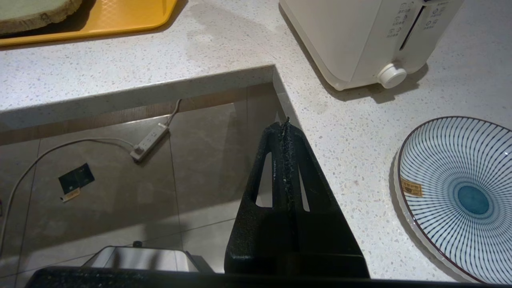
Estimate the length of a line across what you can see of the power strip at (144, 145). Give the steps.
Actual span ~ 21.9 cm
Endpoints: (133, 159), (163, 124)
Span in the image = sqrt((163 - 133)**2 + (159 - 124)**2) = 46 px
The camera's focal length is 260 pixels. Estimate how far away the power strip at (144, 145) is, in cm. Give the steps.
Depth = focal length * actual span / span in the image = 260 * 21.9 / 46 = 123.8 cm
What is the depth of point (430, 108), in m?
0.342
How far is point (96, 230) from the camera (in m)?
1.059
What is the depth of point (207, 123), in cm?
134.5
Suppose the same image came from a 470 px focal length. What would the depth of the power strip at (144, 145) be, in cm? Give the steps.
Depth = focal length * actual span / span in the image = 470 * 21.9 / 46 = 223.8 cm
